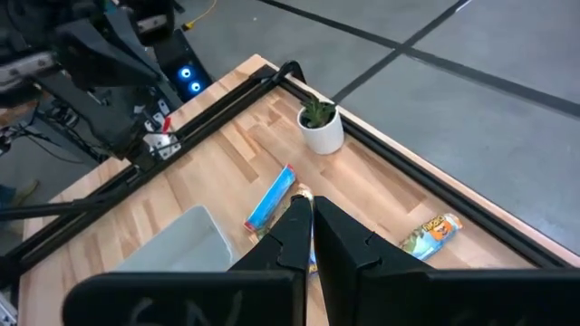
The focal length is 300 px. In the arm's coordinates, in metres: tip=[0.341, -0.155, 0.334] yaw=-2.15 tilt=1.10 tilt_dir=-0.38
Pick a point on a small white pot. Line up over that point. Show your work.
Small white pot: pixel (323, 131)
Going straight down, the gripper lands: below the picture
Gap right in the picture ≈ -0.049 m
Gap up in the picture ≈ 0.317 m
Picture right, in the arm's axes = (cos(yaw), sin(yaw)) = (cos(-2.15), sin(-2.15)) = (-0.547, -0.837)
Picture up, in the arm's axes = (-sin(yaw), cos(yaw)) = (0.837, -0.547)
Move = gap right · picture right + gap up · picture up = -0.049 · (-0.547, -0.837) + 0.317 · (0.837, -0.547) = (0.292, -0.132) m
New position = tip + move = (0.341, -0.155) + (0.292, -0.132) = (0.633, -0.287) m
Distance to move = √(0.292² + (-0.132)²) = 0.320 m
Lined up already (within 0.02 m)? 0.320 ≥ 0.02, so no
